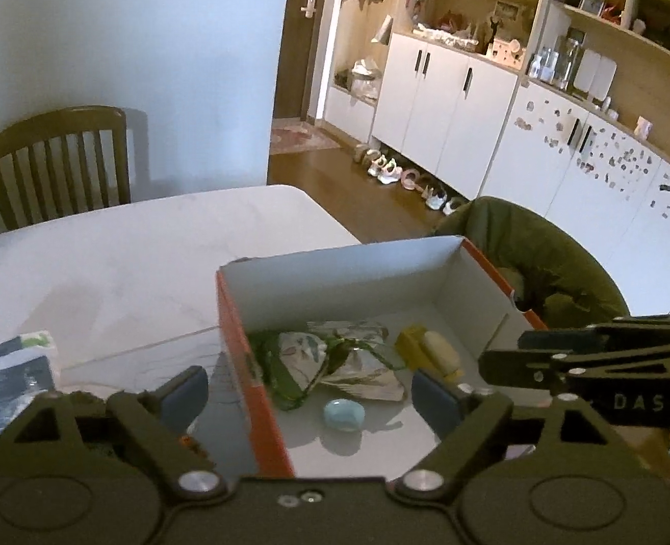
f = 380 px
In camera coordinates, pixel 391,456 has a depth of twelve inches.
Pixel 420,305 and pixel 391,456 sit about eight inches from each other.
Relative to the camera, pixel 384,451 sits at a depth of twelve inches.
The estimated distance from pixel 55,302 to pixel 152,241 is seven inches.
